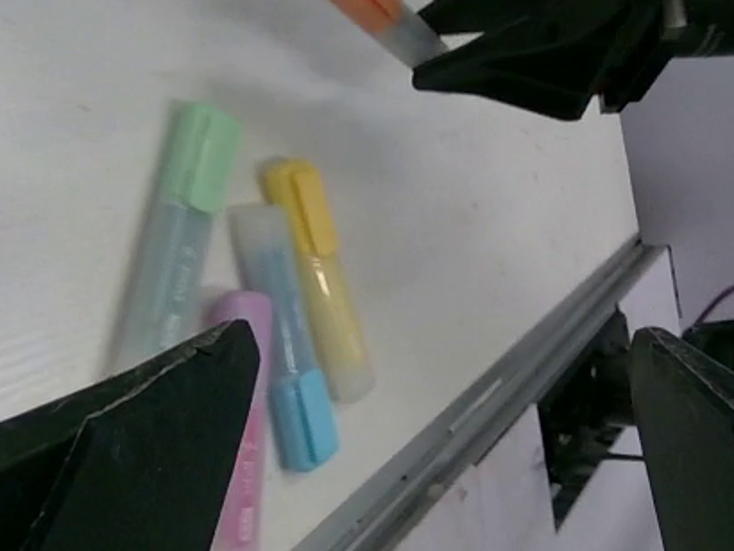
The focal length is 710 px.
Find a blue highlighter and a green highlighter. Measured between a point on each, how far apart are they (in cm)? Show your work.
Blue highlighter: pixel (305, 428), depth ≈ 30.4 cm
Green highlighter: pixel (162, 312), depth ≈ 24.9 cm
Difference in the image plane ≈ 6.7 cm
Depth difference = 30.4 - 24.9 = 5.5 cm
Distance = √(difference in the image plane² + depth difference²) = √(6.7² + 5.5²) = 8.7 cm
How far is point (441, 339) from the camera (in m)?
0.43
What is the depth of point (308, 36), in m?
0.34
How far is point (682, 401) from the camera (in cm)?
11.2
